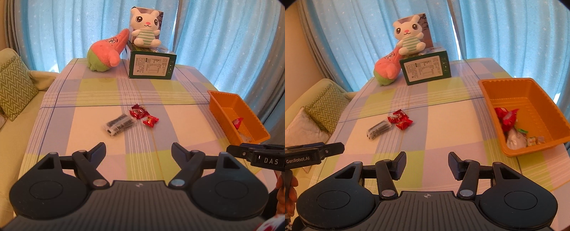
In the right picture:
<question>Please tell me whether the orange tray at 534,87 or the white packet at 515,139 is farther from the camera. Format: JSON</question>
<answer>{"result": "orange tray"}</answer>
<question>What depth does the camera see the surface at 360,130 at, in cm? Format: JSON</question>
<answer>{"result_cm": 44.5}</answer>
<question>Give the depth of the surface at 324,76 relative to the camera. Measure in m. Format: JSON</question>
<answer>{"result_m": 1.244}</answer>
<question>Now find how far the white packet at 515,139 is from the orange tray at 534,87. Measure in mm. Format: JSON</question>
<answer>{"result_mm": 230}</answer>
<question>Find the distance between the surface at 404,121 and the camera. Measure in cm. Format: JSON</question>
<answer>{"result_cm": 39.6}</answer>
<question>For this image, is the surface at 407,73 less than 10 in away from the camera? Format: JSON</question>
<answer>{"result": false}</answer>
